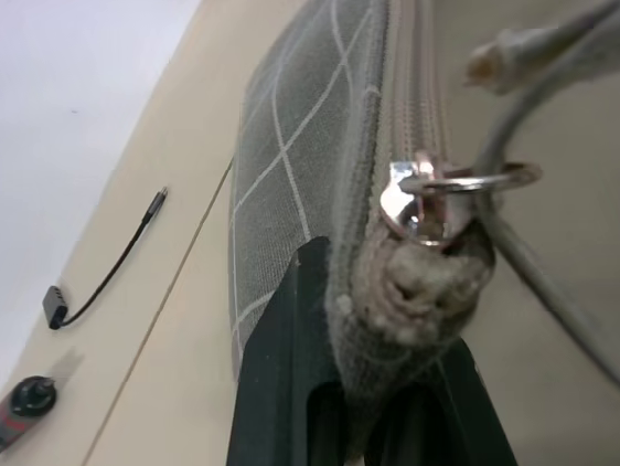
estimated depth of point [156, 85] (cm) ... 64
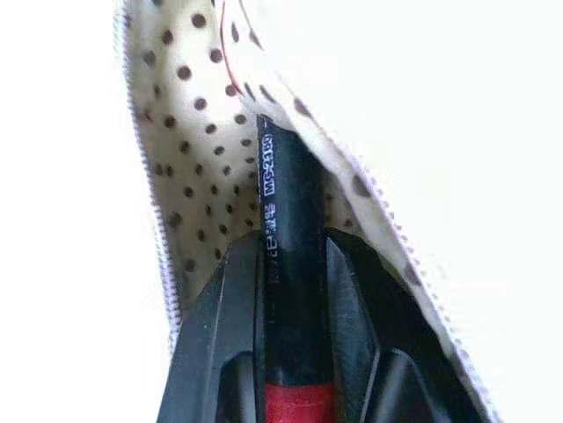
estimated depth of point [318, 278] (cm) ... 9
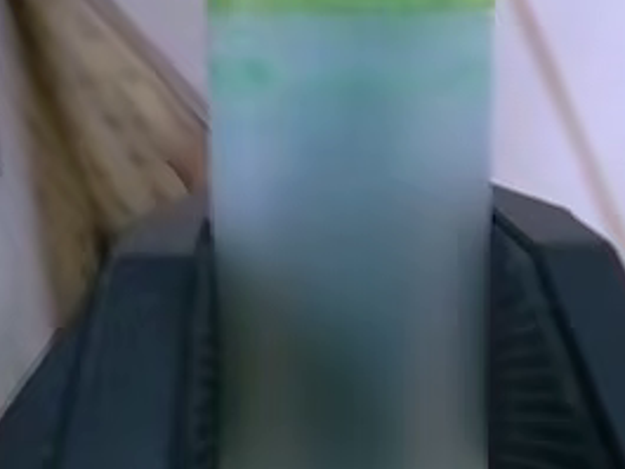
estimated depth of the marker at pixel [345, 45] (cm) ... 8
